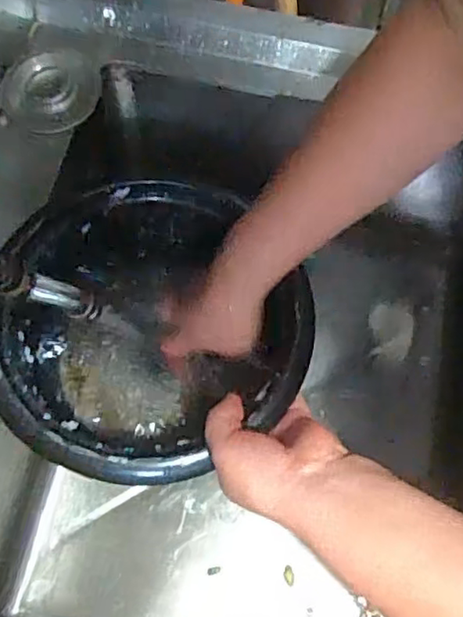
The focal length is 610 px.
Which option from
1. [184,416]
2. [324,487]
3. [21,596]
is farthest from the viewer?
[21,596]

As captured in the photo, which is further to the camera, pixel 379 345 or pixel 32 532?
pixel 379 345

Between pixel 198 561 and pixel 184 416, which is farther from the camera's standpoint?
pixel 198 561

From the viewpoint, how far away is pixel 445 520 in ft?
1.064

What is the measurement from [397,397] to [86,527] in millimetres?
352

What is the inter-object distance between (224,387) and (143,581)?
0.244 meters

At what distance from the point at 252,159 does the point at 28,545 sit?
0.441 m

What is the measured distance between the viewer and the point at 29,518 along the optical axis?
24.85 inches

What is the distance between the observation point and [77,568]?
622 mm

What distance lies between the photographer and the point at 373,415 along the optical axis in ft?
2.139

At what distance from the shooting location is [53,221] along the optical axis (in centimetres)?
49.6

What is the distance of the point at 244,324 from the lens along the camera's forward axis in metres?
0.448

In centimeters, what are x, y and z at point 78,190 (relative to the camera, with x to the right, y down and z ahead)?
(-14.0, -10.9, 56.2)

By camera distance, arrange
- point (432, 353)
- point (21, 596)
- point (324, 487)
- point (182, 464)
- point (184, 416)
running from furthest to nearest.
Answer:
point (432, 353) → point (21, 596) → point (184, 416) → point (182, 464) → point (324, 487)

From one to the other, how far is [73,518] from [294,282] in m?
0.360

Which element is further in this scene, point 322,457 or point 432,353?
point 432,353

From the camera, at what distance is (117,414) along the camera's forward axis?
0.517 meters

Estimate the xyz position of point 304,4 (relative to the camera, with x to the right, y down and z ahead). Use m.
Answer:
(0.141, -0.586, 1.151)

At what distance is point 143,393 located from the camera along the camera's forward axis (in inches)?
20.53

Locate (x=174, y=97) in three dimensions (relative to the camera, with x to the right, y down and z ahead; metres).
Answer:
(-0.053, -0.194, 0.555)

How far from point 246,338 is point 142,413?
126 millimetres

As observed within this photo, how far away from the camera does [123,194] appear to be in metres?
0.499

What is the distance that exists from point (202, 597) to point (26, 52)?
21.48 inches
